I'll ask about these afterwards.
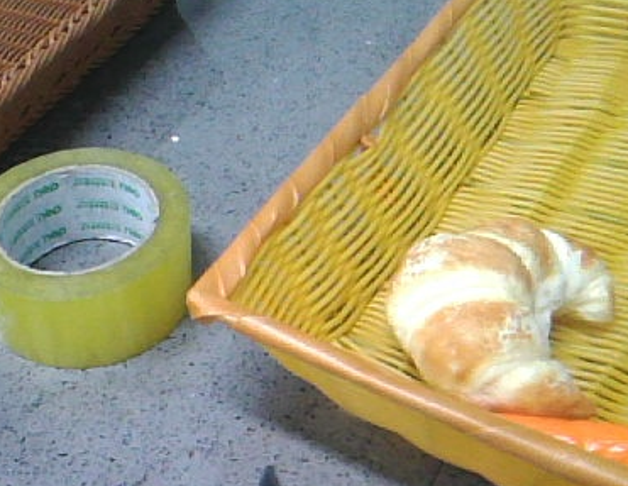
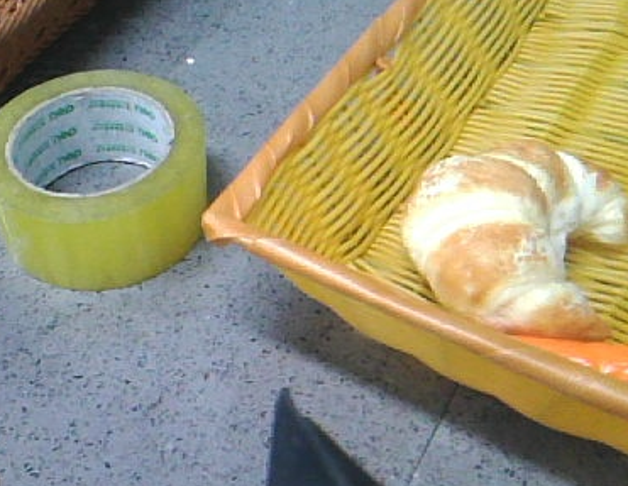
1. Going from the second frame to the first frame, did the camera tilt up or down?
up
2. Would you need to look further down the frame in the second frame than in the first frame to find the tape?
no
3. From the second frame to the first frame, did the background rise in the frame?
no
